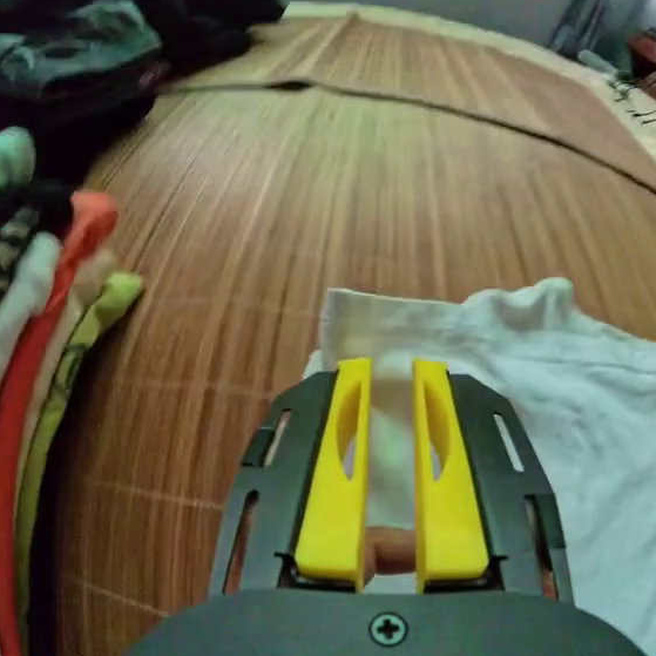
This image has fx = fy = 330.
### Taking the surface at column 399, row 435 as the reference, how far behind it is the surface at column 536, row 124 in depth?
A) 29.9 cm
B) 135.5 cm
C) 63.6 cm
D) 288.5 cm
A

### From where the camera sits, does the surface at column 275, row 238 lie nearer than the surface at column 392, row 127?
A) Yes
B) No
A

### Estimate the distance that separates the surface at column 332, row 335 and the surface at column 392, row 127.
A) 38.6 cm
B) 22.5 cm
A

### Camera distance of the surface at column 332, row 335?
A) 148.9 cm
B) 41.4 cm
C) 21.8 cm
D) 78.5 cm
C

